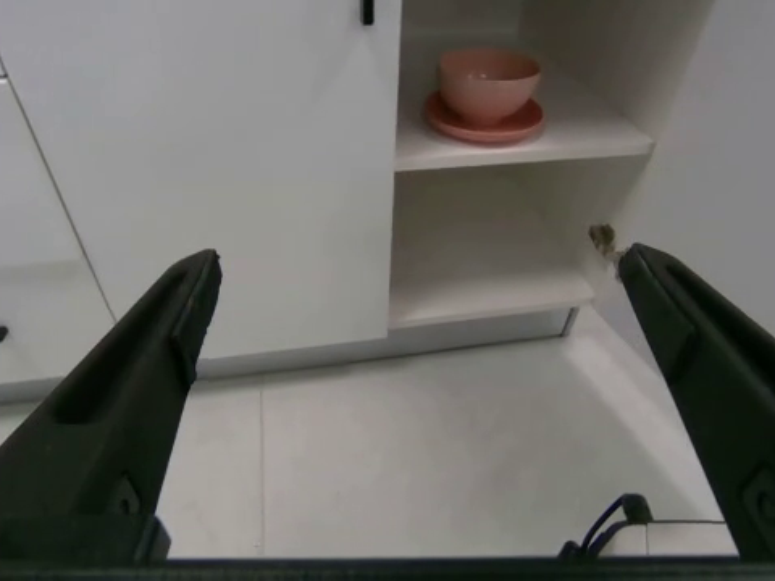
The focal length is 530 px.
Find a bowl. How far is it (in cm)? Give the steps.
Position in the image: (494, 65)
Opposite edges: (439, 87), (535, 87)
Size in pixels = 535 − 439 = 96 px
True size ≈ 12.2 cm
Depth = focal length × true size / size in pixels = 530 × 12.2 / 96 = 67.4 cm
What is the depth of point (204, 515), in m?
0.702
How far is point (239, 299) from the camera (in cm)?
70.5
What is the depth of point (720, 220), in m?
0.624
